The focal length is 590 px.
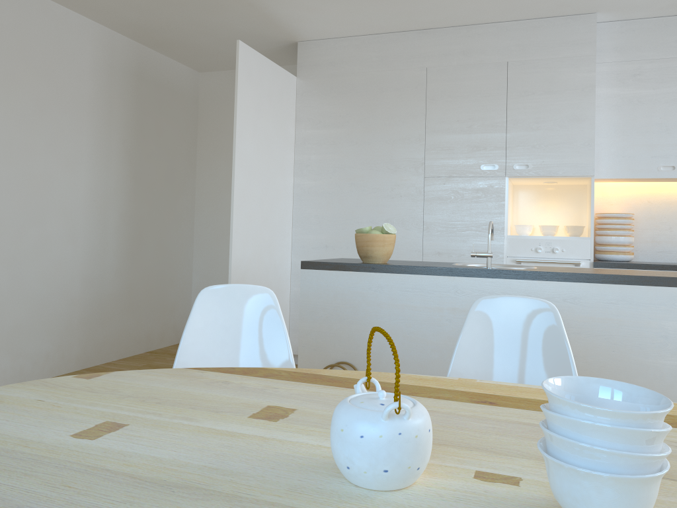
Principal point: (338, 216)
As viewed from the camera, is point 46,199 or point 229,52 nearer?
point 46,199

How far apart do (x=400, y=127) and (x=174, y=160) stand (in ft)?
7.49

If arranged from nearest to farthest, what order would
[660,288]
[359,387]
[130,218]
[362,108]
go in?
[359,387]
[660,288]
[362,108]
[130,218]

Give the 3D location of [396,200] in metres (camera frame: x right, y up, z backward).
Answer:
(0.45, 0.13, -4.56)

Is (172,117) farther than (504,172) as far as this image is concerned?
Yes

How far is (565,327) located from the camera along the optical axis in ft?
8.00

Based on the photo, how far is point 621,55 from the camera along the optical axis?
4.24m

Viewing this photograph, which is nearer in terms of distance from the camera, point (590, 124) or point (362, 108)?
point (590, 124)

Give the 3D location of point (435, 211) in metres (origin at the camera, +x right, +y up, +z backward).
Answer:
(0.74, 0.04, -4.46)

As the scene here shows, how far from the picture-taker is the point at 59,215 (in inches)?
168

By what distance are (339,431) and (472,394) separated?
595mm

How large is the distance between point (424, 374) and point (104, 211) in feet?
10.4

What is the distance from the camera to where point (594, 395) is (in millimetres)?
801

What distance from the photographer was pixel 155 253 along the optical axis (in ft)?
17.5

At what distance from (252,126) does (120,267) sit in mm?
1759

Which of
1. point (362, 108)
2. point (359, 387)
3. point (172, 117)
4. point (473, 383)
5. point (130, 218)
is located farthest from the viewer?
point (172, 117)

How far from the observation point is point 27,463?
86 cm

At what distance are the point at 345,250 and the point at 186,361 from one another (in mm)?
2859

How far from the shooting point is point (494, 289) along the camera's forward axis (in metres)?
2.54

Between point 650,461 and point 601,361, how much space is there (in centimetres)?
188

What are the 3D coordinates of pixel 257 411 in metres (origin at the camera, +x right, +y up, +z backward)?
(-0.16, -0.38, -1.14)

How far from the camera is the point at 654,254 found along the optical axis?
4.46 m

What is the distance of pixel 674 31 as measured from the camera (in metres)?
4.13
